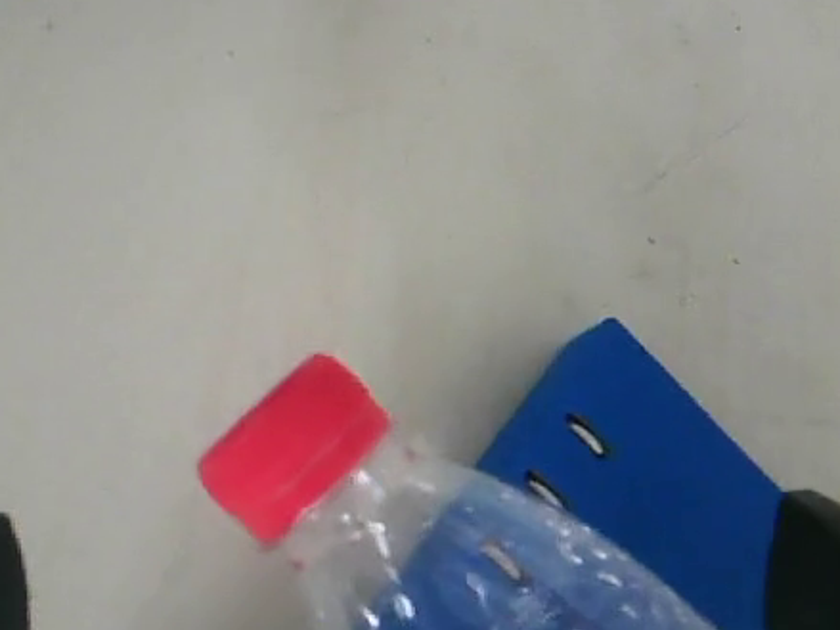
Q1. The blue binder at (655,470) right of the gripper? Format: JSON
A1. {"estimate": true}

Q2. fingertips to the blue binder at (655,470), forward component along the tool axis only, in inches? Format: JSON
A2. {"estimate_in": 4.1}

